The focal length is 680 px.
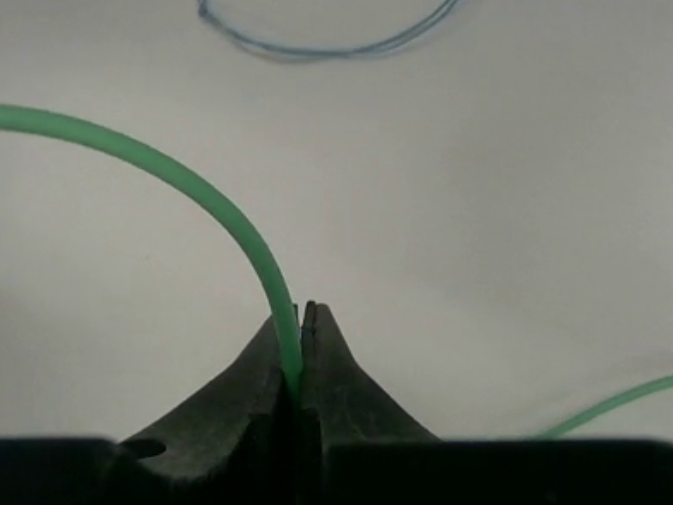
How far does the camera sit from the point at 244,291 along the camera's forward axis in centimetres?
30.4

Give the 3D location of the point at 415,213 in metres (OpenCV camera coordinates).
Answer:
(0.031, -0.016, 0.271)

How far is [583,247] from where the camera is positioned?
0.241 meters

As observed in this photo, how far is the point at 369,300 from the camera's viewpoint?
27.6cm

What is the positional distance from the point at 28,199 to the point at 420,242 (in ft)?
0.759

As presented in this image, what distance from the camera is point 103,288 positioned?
341mm

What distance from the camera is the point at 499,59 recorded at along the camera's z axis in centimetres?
26.2

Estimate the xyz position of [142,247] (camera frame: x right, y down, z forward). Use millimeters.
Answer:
(-95, -3, 332)

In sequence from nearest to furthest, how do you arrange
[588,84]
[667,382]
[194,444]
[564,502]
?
1. [564,502]
2. [194,444]
3. [667,382]
4. [588,84]

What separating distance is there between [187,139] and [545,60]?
0.554 ft

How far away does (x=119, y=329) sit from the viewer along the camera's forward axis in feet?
1.094

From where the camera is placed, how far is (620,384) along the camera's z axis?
232 millimetres

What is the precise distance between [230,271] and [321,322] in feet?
0.590

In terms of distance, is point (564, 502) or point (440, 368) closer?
point (564, 502)

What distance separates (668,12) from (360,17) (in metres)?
0.121

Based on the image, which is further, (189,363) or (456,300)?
(189,363)

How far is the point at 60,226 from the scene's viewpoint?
359 mm

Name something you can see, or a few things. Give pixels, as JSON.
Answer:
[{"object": "thin pale-green cable", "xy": [35, 122]}]
